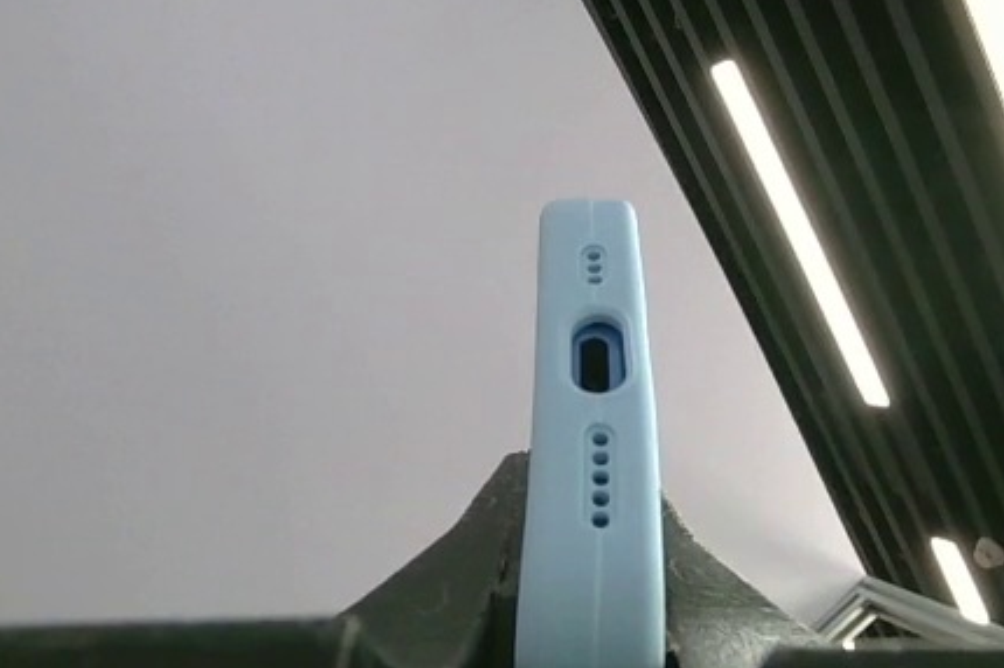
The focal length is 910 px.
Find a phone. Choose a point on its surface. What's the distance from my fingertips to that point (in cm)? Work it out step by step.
Where the fingertips would meet: pixel (584, 477), depth ≈ 14.9 cm
Phone: pixel (589, 608), depth ≈ 7.4 cm
Forward = object depth - fingertip depth = 7.4 - 14.9 = -7.5 cm
Right of the fingertips ≈ 0.1 cm
Down from the fingertips ≈ 0.1 cm
Distance = √(forward² + right² + down²) = √((-7.5)² + 0.1² + 0.1²) = 7.5 cm
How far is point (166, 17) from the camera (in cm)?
74.1
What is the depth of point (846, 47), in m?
2.205
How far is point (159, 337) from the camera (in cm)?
75.8
